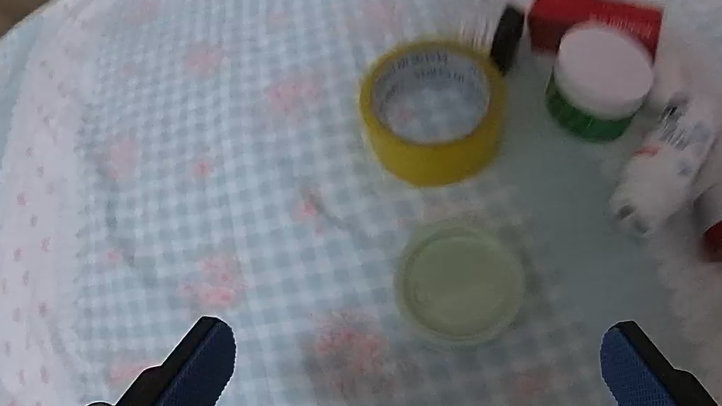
Tap the white lid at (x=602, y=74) on its side nearest the yellow tape roll. Does it scoot left or right as the camera sees it?
A. right
B. left
A.
To carry the white lid over to the yellow tape roll, should the arm head toward the right side of the frame?
A. yes
B. no
B.
If you cut the picture in two and binned the half without the red box at (x=555, y=10), which half, right or left, did you bin?
A. right
B. left
B.
